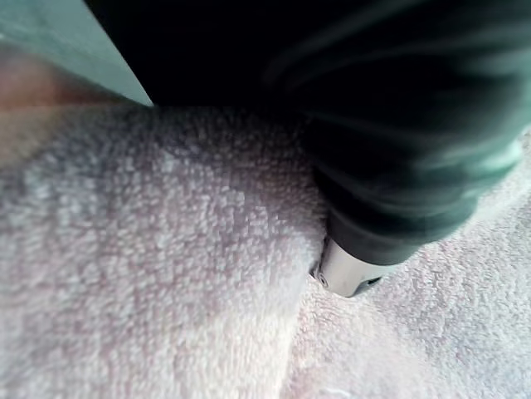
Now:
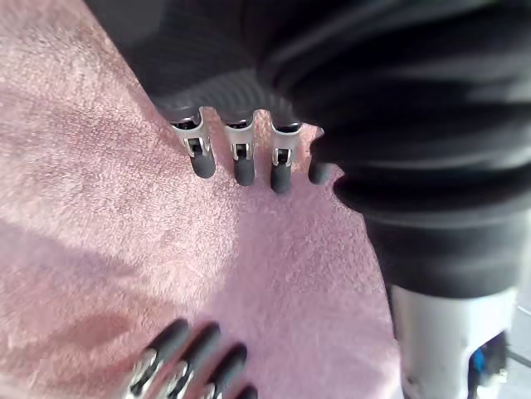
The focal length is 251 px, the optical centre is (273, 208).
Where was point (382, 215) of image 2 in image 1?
on the gripper
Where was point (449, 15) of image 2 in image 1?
on the gripper
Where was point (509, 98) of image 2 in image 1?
moved
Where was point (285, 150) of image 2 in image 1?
moved
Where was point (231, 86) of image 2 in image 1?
moved
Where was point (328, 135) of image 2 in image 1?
on the gripper
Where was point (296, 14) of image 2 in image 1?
on the gripper
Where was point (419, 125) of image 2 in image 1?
on the gripper
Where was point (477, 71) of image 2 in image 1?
on the gripper
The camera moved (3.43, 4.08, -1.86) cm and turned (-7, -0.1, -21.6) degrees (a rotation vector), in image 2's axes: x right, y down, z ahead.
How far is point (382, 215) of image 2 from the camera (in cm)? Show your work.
In image 1: it moves with the camera, so can't triangulate
Estimated depth ≈ 5.7 cm
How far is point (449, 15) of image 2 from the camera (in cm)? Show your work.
In image 1: it moves with the camera, so can't triangulate
Estimated depth ≈ 3.6 cm
